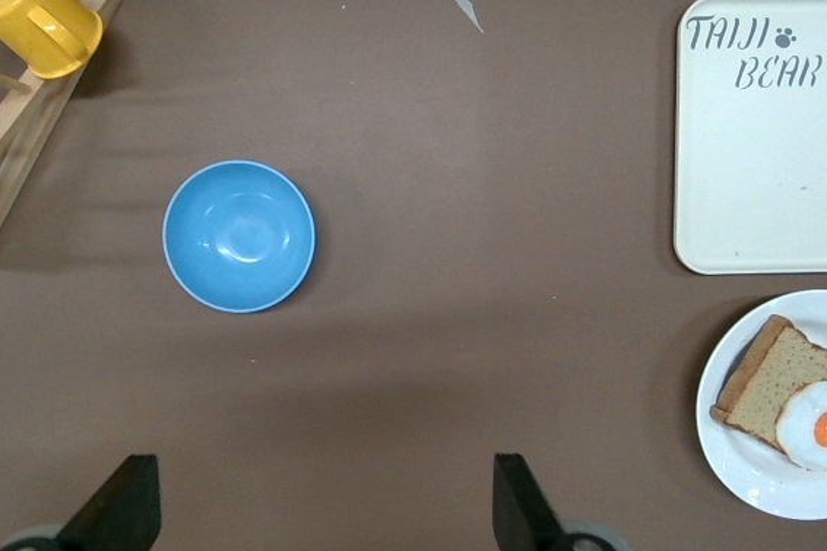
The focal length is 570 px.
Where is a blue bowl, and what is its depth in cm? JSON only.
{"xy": [237, 231], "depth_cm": 53.4}
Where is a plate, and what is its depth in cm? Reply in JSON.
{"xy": [750, 176], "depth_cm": 54.4}
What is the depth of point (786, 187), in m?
0.544
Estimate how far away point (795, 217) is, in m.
0.546
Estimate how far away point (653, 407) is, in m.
0.560
